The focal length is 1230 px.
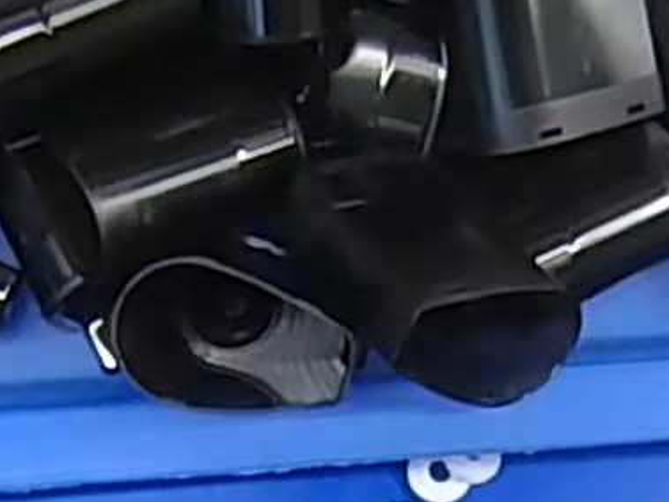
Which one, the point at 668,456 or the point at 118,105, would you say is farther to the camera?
the point at 668,456

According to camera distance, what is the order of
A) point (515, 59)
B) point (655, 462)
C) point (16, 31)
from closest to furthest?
point (16, 31) < point (515, 59) < point (655, 462)

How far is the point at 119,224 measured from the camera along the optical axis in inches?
7.84

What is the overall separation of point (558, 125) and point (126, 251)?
0.079 metres

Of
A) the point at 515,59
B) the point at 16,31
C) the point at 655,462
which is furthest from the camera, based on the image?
the point at 655,462

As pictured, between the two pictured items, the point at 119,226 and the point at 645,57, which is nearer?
the point at 119,226

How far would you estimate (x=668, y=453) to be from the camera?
269mm

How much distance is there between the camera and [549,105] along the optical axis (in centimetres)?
22.0

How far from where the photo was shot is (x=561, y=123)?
0.219 m

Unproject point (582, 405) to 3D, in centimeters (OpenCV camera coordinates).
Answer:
(5.3, 3.3, 26.4)

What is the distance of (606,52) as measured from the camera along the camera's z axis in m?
0.223

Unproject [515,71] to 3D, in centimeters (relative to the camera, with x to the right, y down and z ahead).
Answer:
(3.2, -3.2, 22.0)

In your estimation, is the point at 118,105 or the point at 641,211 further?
the point at 641,211

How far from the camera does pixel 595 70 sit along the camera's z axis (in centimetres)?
22.2

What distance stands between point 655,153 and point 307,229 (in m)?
0.071

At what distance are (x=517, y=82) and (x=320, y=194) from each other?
0.042 meters

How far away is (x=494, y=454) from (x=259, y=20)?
0.349 ft

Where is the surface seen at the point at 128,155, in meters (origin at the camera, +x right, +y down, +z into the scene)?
(-0.034, -0.016, 0.203)

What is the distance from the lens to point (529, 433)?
0.867 ft

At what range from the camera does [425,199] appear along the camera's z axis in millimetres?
228

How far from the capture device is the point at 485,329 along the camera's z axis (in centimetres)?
20.4

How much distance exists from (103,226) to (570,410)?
0.116 m

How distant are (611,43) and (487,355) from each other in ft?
0.206
